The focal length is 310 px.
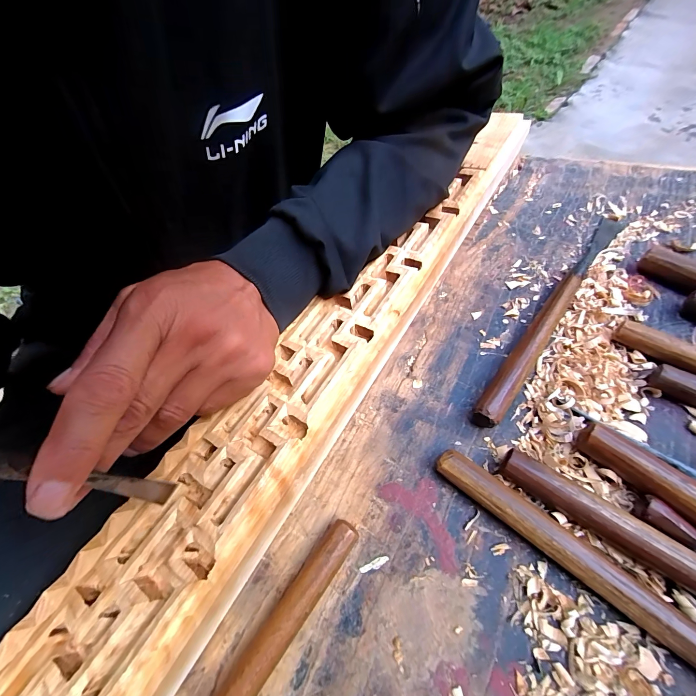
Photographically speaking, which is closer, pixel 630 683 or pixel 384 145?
pixel 630 683

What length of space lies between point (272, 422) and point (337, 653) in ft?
0.393

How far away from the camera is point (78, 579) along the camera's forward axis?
165mm

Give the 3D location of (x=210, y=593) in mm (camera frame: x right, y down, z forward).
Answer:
(-68, 122, 155)

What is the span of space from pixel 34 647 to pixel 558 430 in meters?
0.299

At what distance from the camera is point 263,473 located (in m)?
0.180

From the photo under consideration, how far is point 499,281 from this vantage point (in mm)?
277

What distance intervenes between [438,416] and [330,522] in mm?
96

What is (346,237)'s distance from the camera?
0.781ft

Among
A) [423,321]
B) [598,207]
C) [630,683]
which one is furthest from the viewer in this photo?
[598,207]

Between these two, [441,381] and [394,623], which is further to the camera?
[441,381]

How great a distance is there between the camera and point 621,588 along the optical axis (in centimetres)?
14.0

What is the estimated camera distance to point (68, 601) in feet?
0.520

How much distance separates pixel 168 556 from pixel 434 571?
0.139 m

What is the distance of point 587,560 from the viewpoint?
0.484 feet

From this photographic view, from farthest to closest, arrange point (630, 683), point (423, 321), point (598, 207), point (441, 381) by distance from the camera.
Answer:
point (598, 207)
point (423, 321)
point (441, 381)
point (630, 683)

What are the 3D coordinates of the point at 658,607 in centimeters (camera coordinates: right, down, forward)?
(13.4, 11.2, 13.5)

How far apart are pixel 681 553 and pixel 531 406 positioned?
90mm

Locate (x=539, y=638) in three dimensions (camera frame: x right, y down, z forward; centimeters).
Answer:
(8.9, 13.5, 14.6)

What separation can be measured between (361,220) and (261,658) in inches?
10.30

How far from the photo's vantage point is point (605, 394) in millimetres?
203

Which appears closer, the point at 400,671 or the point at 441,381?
the point at 400,671

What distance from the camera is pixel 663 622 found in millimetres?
132
